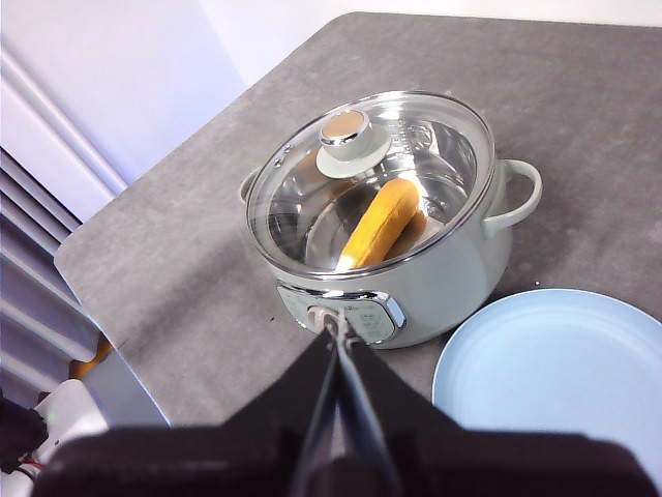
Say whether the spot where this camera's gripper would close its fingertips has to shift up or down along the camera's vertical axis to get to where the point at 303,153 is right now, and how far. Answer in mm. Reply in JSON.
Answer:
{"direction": "up", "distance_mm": 122}

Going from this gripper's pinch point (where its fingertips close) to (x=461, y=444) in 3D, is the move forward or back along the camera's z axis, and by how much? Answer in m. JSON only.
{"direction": "back", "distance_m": 0.078}

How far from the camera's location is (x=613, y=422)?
0.353 m

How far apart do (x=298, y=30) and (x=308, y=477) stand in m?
1.221

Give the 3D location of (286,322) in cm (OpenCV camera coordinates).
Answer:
(-6.1, 8.6, 53.3)

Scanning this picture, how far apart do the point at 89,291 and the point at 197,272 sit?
186 mm

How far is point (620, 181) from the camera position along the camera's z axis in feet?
1.632

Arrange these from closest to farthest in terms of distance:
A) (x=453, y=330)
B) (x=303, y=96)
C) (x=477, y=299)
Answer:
(x=477, y=299), (x=453, y=330), (x=303, y=96)

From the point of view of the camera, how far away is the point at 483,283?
16.40 inches

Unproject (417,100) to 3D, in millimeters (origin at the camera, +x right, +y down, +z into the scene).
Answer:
(78, -146, 467)

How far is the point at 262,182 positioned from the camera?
18.64 inches

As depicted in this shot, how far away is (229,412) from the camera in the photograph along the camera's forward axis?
48.2 centimetres

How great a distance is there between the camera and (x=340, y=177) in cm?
40.7

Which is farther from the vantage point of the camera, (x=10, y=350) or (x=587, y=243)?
(x=10, y=350)

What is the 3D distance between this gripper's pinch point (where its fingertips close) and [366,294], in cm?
24.4

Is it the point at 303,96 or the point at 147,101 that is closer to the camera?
the point at 303,96

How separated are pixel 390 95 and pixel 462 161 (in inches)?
4.11

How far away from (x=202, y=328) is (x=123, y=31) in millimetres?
989

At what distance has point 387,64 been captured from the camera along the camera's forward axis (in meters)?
0.827

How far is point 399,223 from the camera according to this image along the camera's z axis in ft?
1.544

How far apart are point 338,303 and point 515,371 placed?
165mm

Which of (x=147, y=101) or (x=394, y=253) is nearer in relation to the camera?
(x=394, y=253)

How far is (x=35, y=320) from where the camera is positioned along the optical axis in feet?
4.706

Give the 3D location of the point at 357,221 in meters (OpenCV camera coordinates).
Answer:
(0.021, -0.030, 0.534)

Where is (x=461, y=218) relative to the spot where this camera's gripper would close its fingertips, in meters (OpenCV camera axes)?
(0.096, -0.048, 0.230)

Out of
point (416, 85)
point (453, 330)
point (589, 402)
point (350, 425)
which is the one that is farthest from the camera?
point (416, 85)

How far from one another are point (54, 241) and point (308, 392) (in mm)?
1558
